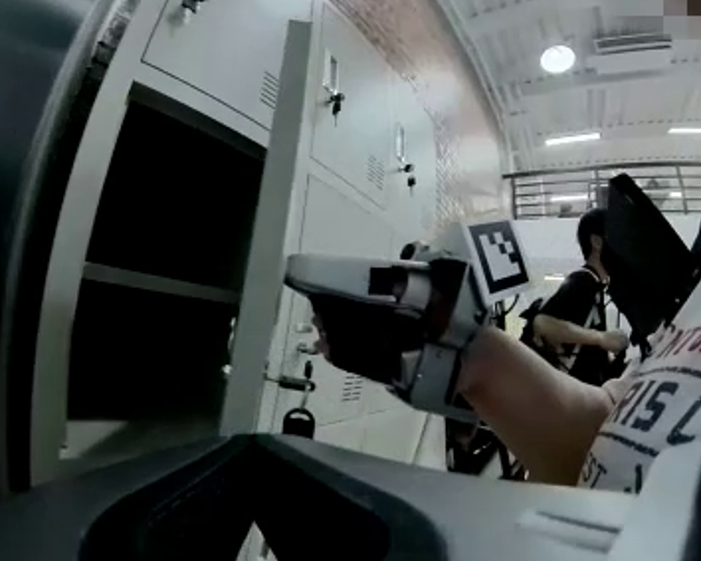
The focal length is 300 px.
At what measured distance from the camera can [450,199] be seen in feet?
8.193

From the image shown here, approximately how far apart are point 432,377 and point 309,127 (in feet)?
1.441

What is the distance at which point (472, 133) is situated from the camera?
3372mm

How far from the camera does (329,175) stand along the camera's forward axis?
1.719 ft

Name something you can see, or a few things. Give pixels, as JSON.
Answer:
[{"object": "person", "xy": [591, 292]}]

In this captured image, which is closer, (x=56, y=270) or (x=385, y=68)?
(x=56, y=270)

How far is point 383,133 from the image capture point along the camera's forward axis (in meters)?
0.702

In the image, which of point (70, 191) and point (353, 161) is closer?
point (70, 191)

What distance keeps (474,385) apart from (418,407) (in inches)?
2.30

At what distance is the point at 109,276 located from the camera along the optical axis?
253 mm

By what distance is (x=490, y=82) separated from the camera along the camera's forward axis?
4.642 m

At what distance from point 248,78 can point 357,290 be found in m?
0.375

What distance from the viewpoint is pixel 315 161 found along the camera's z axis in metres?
0.494

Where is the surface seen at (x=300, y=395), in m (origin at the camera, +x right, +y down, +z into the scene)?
(-0.073, 0.184, 0.456)

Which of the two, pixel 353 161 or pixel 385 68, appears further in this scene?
pixel 385 68

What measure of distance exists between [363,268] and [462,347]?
0.311ft

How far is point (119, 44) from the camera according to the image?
0.220 m

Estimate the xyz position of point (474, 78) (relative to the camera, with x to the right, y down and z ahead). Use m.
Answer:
(1.965, -2.877, 4.084)
